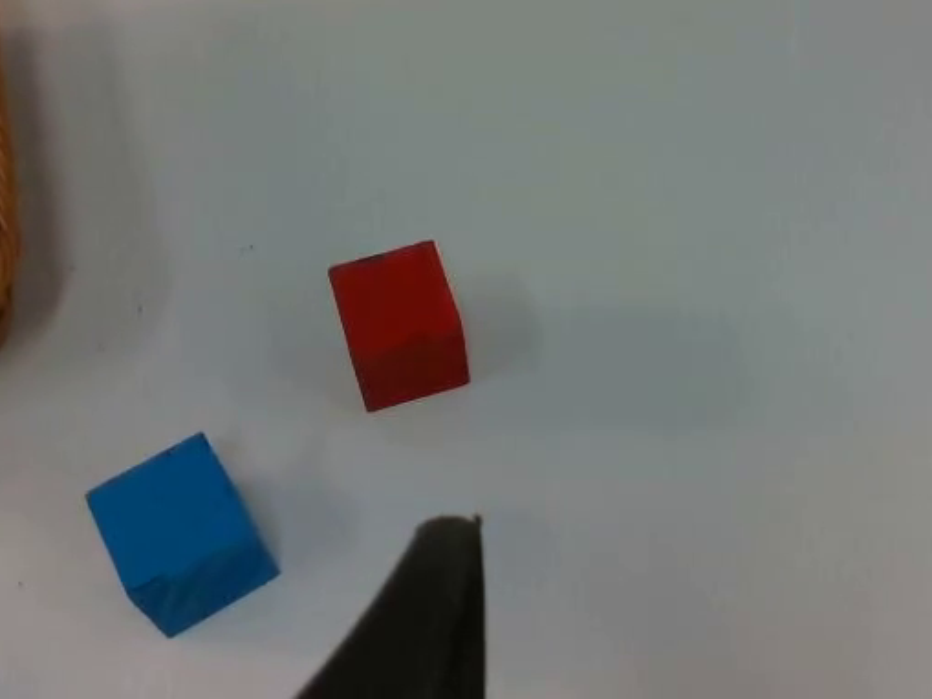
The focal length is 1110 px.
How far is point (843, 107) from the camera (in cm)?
59.7
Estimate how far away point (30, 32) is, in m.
0.658
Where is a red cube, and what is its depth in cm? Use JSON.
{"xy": [398, 324], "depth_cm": 46.9}
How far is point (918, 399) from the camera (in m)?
0.494
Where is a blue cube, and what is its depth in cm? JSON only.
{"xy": [180, 531], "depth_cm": 41.9}
